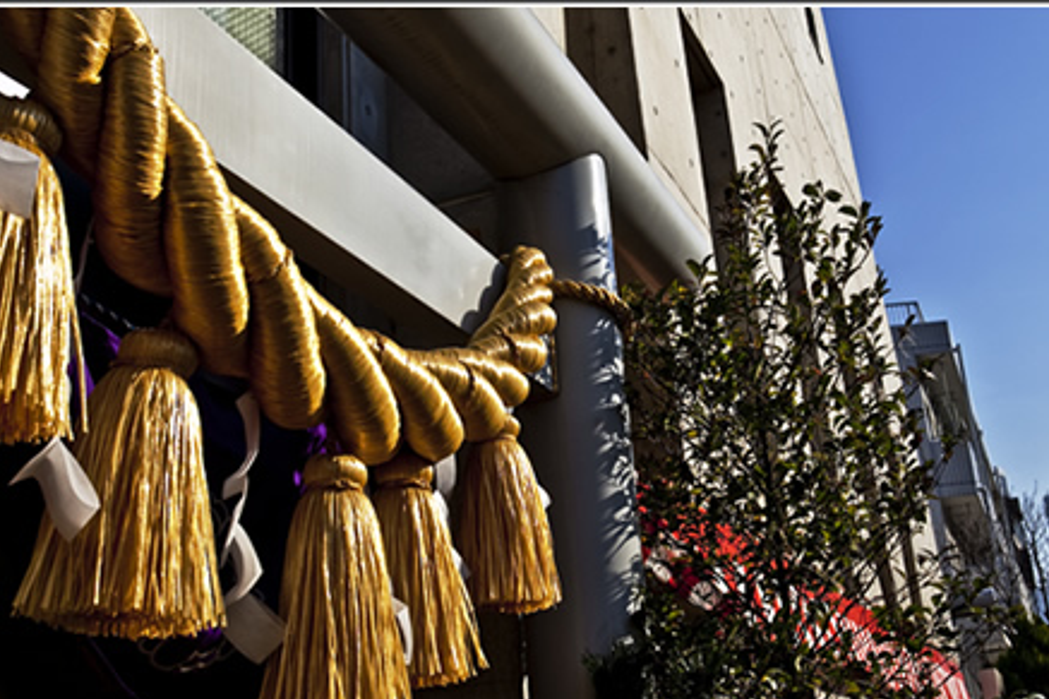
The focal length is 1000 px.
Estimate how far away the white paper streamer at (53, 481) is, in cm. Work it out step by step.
Opposite edges: (31, 457), (91, 519)
Physical span ≈ 12.4 cm
Apparent span = √((91 − 31)² + (519 − 457)²) = 86 px
Depth = focal length × physical span ÷ apparent span = 1000 × 12.4 ÷ 86 = 144.2 cm
